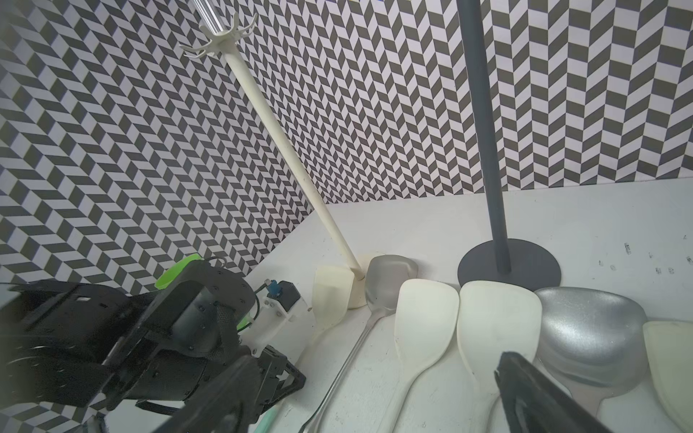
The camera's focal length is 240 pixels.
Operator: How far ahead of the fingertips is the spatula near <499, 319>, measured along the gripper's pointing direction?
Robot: 5.7 inches
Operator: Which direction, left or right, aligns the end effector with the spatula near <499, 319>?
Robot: right
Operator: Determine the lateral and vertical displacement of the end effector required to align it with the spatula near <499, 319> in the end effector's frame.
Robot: 6.2 inches right, 5.1 inches down
